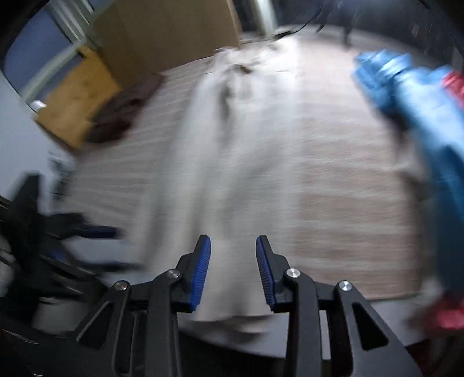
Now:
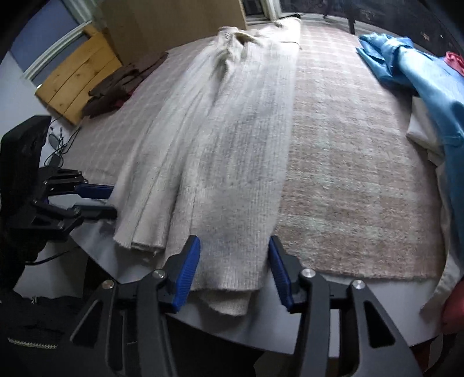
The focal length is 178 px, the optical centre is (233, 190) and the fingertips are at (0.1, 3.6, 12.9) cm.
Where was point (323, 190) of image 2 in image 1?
[321, 234]
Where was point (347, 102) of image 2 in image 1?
[343, 141]
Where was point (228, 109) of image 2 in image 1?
[235, 157]
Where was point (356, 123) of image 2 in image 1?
[351, 163]
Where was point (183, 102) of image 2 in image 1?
[193, 147]
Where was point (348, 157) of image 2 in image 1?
[342, 200]
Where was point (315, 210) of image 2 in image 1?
[315, 253]
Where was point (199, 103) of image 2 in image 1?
[207, 148]
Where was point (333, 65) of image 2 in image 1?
[328, 95]
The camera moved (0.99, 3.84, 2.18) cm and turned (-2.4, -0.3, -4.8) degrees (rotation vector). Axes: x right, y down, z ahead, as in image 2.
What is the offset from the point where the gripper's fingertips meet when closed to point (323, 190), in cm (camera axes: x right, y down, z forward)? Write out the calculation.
In image 1: (321, 234)
Lens distortion: too large to triangulate
Estimated depth ~ 11.2 cm
Right of the camera ~ 6.2 cm
Down from the camera ~ 0.0 cm
Offset = (right, down, depth) - fingertips = (6.2, 0.0, 11.2) - (0.1, 3.6, 12.9) = (6.1, -3.6, -1.7) cm
Between the fingers? no
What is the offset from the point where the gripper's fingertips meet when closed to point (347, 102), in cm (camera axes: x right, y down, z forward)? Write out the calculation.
In image 1: (343, 141)
Lens distortion: too large to triangulate
Estimated depth ~ 13.2 cm
Right of the camera ~ 11.2 cm
Down from the camera ~ -8.7 cm
Offset = (right, down, depth) - fingertips = (11.2, -8.7, 13.2) - (0.1, 3.6, 12.9) = (11.1, -12.3, 0.3) cm
Between the fingers? no
